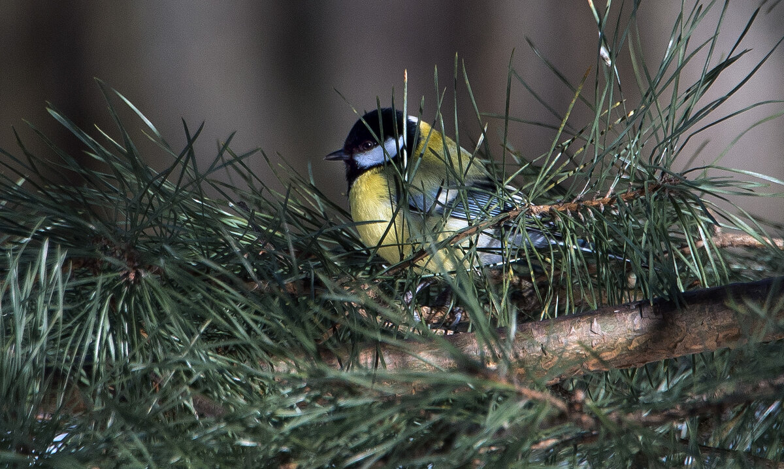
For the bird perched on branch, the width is 2in.
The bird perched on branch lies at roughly 16in from the camera.
